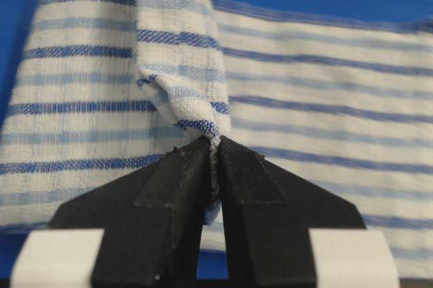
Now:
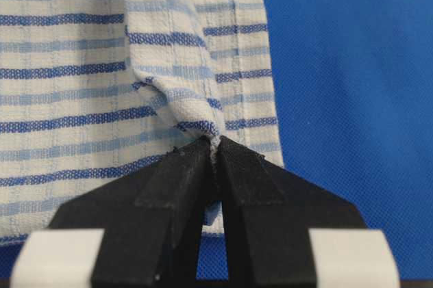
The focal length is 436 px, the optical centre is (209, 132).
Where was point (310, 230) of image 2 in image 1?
on the gripper
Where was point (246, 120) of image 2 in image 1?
[426, 166]
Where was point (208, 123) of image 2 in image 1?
moved
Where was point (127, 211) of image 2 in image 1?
on the gripper
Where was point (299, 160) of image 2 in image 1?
out of view
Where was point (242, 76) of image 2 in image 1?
[424, 120]
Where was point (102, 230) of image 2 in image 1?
on the gripper
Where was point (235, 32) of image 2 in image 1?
[419, 73]
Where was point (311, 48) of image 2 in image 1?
out of view
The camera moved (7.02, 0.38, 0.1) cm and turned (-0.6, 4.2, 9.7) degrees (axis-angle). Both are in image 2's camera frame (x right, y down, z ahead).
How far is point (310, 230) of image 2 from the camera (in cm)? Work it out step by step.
Same point in image 1: it moves with the camera, so can't triangulate
Estimated depth ≈ 7.7 cm
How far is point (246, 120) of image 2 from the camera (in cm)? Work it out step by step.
Same point in image 1: (426, 166)
Lens distortion: small
With the camera's turn undone = (426, 166) rotated by (0.6, -4.2, -9.7) degrees = (390, 127)
Parallax in x = 390 − 246 = 144 px
Pixels from centre = 390 − 209 = 181 px
Depth = (focal length × move right − pixels from centre × move ahead) ÷ parallax = (436 × 7.02 − 181 × 0.1) ÷ 144 = (3060.72 − 18.1) ÷ 144 = 3042.62 ÷ 144 = 21.1 cm
